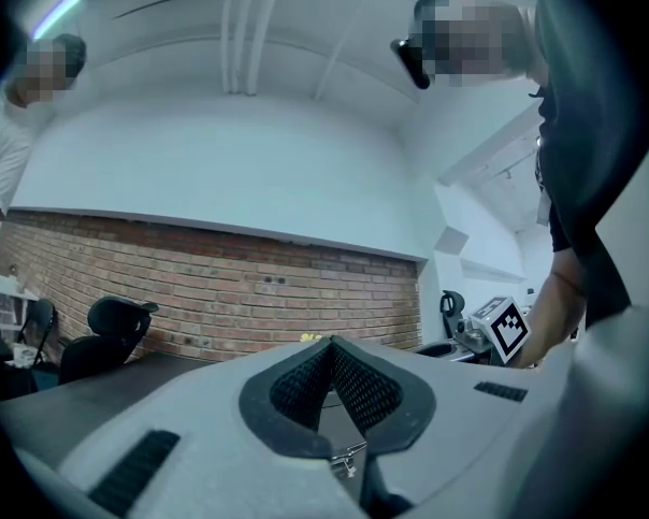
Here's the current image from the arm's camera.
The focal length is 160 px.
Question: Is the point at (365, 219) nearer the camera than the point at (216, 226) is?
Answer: no

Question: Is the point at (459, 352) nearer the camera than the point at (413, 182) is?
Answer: yes

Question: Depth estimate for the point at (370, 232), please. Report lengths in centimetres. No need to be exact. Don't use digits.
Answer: ninety-eight centimetres

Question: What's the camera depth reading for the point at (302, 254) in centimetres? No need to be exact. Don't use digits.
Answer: ninety-three centimetres

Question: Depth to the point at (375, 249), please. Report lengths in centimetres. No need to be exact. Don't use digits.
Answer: ninety-eight centimetres

